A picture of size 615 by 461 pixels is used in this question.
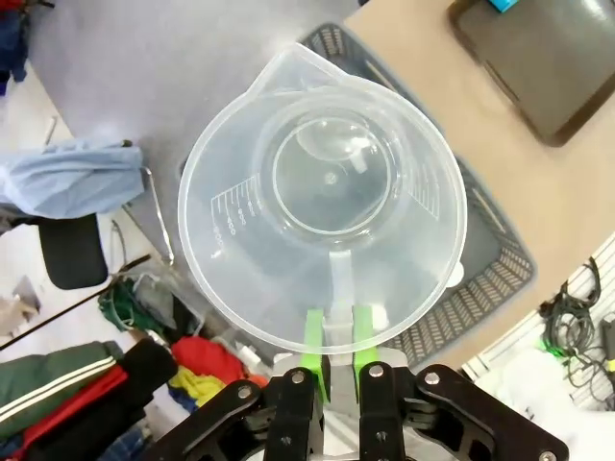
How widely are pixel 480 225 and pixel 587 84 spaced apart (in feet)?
1.11

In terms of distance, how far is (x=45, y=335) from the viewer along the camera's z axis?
204.8 cm

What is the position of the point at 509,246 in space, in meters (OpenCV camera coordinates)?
(0.297, 0.016, 0.464)

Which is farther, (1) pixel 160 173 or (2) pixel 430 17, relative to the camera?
(1) pixel 160 173

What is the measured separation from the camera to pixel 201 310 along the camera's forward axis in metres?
1.57

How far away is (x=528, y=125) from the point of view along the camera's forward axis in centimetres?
47.6

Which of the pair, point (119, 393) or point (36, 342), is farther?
point (36, 342)

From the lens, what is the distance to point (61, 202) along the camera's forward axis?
3.436ft

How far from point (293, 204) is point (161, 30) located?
173.6 centimetres

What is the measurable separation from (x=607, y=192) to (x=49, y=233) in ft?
6.31

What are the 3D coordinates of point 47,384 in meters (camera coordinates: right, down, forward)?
(-0.773, 0.438, 0.747)

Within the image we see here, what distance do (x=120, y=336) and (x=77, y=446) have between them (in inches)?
48.48

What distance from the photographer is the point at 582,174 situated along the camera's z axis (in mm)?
474

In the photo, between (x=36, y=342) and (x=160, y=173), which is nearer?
(x=160, y=173)

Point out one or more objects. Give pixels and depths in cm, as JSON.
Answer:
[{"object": "grey basket", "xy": [491, 279], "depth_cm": 50.0}, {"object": "dark tray", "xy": [538, 68], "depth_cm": 44.5}]

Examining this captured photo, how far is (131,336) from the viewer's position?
63.00 inches

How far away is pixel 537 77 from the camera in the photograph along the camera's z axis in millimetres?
449

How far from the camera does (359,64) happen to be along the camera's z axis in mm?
463
